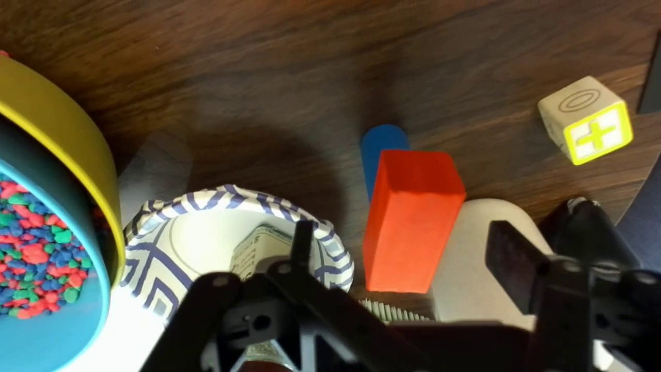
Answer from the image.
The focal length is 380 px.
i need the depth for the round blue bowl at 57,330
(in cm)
20.8 centimetres or so.
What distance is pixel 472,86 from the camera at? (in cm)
20.6 centimetres from the camera.
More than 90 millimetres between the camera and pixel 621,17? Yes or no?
Yes
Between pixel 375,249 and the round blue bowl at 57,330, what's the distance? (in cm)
Around 18.5 centimetres.
